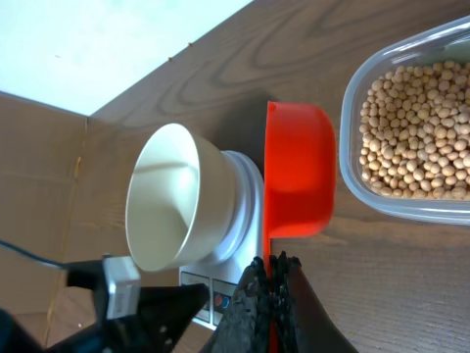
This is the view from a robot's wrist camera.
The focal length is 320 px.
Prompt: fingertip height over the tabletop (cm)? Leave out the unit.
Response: 19.6

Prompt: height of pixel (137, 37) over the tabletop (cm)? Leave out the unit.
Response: 7.6

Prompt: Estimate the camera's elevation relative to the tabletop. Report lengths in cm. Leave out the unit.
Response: 26.7

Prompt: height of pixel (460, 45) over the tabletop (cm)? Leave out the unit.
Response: 6.0

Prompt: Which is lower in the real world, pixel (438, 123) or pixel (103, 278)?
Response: pixel (438, 123)

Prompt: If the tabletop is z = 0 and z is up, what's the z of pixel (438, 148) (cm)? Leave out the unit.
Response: 5.4

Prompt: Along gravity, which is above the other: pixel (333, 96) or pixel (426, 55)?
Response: pixel (426, 55)

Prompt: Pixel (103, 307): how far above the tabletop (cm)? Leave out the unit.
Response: 15.9

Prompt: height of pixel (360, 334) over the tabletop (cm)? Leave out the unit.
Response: 0.0

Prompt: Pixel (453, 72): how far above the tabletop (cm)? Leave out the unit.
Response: 4.8

